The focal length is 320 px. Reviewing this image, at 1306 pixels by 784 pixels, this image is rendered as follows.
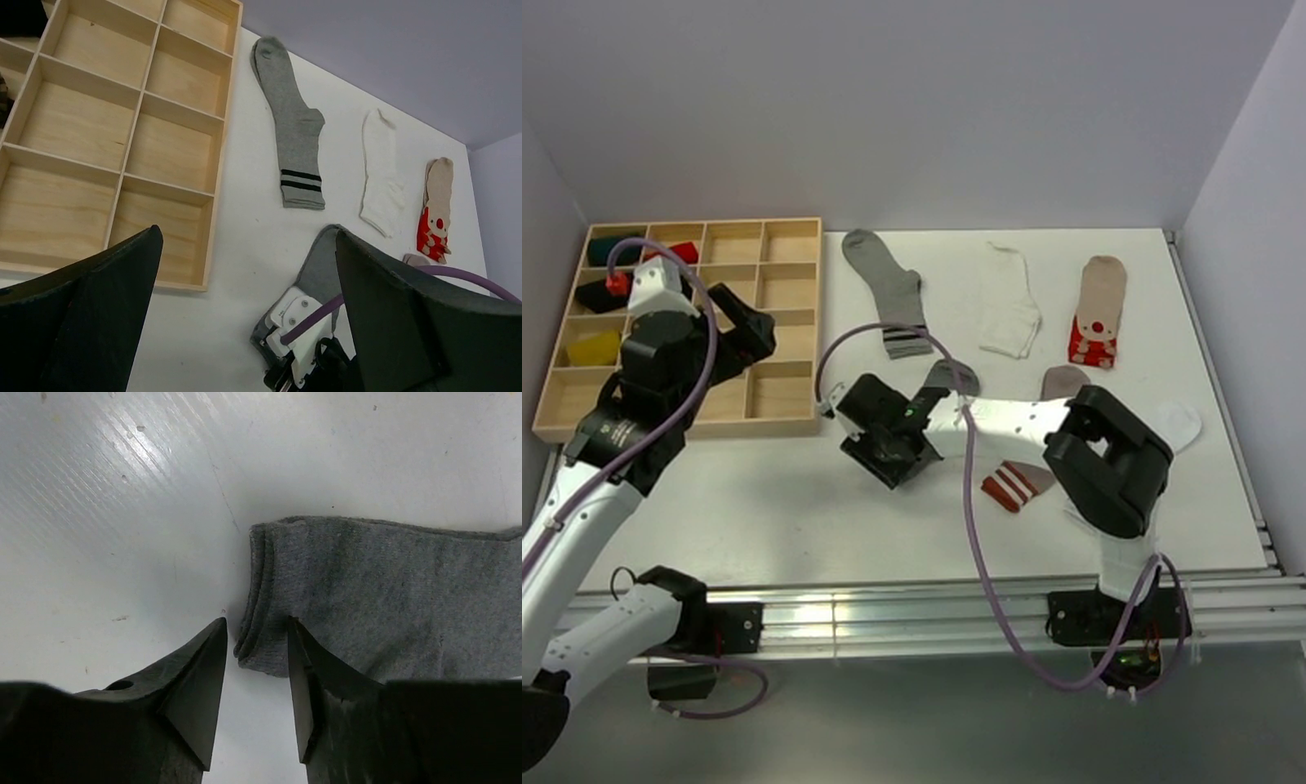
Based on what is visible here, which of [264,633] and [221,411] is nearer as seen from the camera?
[221,411]

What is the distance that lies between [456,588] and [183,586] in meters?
0.127

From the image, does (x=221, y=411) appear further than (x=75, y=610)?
No

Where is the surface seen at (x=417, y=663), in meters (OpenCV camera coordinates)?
(0.076, 0.039, 0.161)

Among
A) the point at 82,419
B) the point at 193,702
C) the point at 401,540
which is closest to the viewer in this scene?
the point at 193,702

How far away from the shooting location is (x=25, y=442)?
0.119 metres

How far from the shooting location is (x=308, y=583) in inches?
5.60

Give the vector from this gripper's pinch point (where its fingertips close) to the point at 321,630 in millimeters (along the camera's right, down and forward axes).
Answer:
(31, 3, 4)

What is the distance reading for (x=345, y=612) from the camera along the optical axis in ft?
0.489

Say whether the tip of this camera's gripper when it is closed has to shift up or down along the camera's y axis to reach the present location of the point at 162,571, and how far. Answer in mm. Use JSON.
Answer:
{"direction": "up", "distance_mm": 25}

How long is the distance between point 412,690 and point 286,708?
16.6cm

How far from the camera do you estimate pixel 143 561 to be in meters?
0.143

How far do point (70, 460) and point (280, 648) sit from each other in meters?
0.119

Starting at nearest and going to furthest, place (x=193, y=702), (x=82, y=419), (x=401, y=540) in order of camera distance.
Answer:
(x=193, y=702) < (x=82, y=419) < (x=401, y=540)

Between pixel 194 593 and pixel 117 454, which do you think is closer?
pixel 117 454

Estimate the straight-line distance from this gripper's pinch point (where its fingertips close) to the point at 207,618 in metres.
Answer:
0.026

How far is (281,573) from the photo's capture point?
0.137 metres

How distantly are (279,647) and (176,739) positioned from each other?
0.088m

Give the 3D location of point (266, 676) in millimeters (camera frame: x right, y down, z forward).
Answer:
(-1, 49, 176)

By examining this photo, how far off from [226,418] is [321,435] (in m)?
0.037

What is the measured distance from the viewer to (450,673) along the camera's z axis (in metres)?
0.167

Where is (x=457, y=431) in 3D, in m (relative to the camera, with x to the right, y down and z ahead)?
(0.074, -0.061, 0.125)

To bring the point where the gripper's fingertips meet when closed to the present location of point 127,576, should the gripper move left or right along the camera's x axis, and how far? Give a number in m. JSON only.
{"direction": "left", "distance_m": 0.058}

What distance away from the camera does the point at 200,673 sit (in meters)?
0.097

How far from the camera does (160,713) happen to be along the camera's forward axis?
6.2cm

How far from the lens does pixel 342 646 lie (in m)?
0.156
